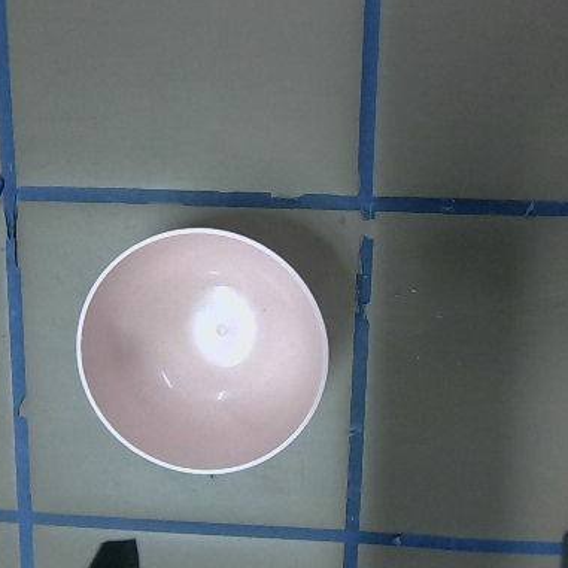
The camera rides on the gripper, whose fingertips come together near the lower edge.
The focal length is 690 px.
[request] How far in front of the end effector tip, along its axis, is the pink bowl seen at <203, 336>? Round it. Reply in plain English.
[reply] The forward offset of the pink bowl seen at <203, 336> from the gripper's fingertips along the approach axis is 12 in.
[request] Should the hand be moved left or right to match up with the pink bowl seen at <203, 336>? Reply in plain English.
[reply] Relative to my fingers, the pink bowl seen at <203, 336> is on my left.
